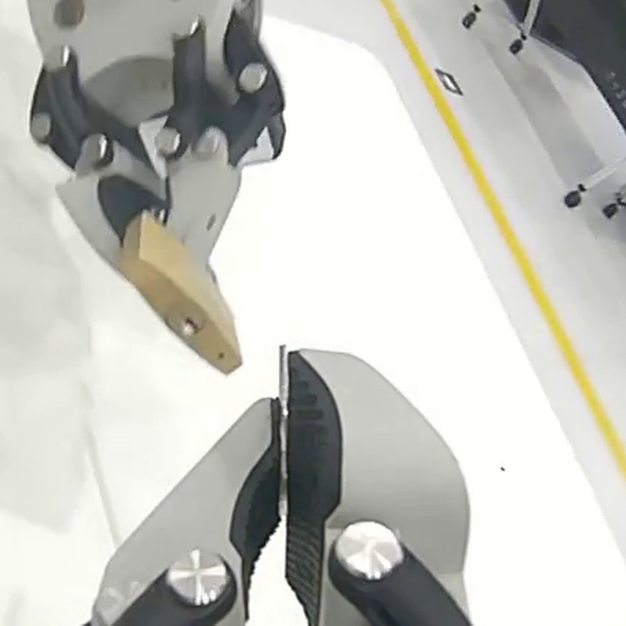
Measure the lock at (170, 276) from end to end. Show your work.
True size ≈ 5.2 cm
Endpoints: (128, 228), (241, 357)
Apparent size = √((241 − 128)² + (357 − 228)²) = 171 px
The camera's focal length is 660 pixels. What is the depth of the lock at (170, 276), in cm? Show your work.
Depth = focal length × true size ÷ apparent size = 660 × 5.2 ÷ 171 = 20.1 cm
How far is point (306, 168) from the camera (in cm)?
47.9
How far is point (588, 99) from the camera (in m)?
3.15
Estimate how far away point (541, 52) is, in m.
3.11
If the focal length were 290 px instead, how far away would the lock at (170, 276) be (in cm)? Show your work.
Depth = focal length × true size ÷ apparent size = 290 × 5.2 ÷ 171 = 8.8 cm
